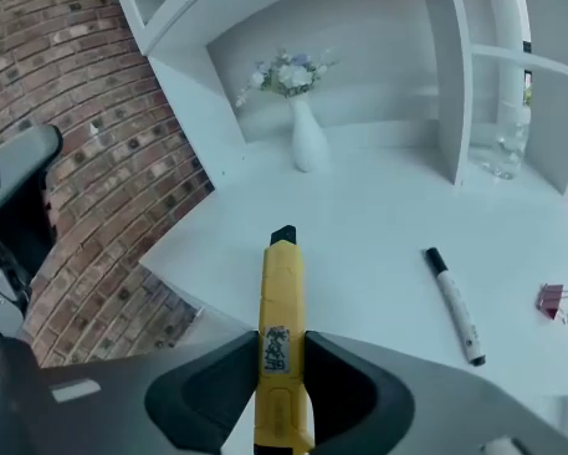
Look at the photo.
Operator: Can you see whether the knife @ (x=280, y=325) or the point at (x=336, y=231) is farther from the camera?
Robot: The point at (x=336, y=231)
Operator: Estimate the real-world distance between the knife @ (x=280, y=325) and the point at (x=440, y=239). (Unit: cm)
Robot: 26.1 centimeters
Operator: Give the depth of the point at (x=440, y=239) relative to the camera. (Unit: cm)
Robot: 22.2 centimeters
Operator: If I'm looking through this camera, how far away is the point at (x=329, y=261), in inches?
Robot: 10.3 inches
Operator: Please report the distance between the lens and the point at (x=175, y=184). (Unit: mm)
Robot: 654 millimeters
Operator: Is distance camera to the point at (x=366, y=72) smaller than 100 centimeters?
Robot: Yes
